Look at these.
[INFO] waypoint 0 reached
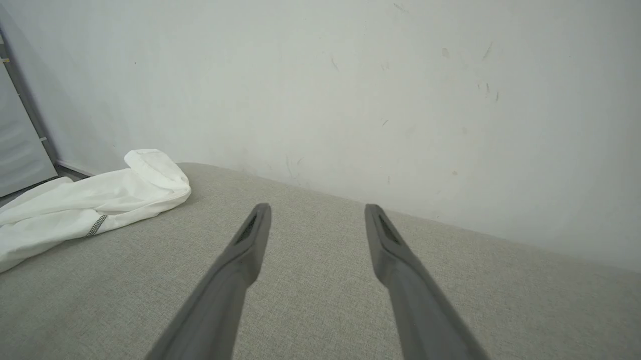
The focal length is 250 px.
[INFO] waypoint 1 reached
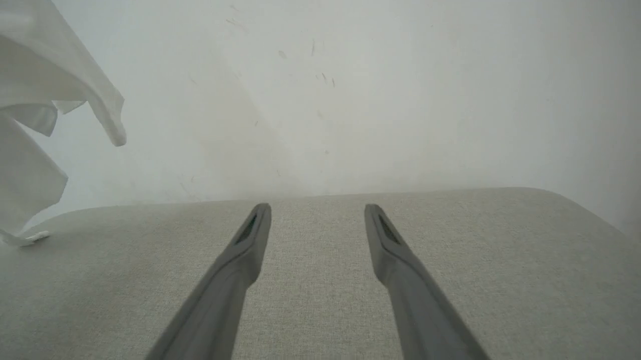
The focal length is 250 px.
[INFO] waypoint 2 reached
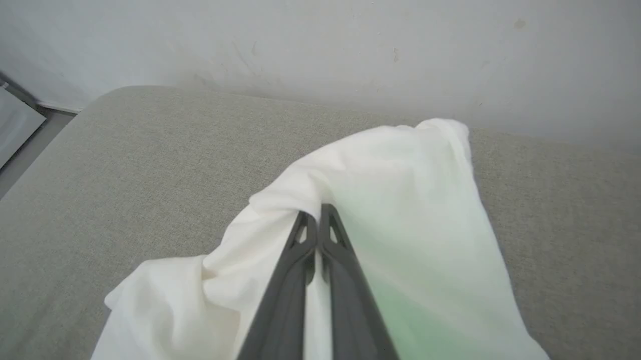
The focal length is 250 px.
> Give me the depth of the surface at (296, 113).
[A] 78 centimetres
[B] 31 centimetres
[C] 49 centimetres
B
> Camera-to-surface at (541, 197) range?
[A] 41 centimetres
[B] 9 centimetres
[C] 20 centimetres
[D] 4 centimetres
C
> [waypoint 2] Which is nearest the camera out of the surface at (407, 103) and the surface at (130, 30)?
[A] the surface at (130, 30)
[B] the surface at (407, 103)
B
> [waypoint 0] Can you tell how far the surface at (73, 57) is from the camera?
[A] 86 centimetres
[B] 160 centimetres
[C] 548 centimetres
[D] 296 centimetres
A
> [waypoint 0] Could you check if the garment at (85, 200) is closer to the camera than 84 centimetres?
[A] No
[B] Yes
B
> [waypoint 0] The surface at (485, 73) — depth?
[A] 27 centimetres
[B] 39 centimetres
B
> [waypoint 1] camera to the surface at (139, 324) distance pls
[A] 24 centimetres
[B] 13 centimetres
A
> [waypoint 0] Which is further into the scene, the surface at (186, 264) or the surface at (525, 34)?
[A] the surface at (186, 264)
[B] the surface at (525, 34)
B
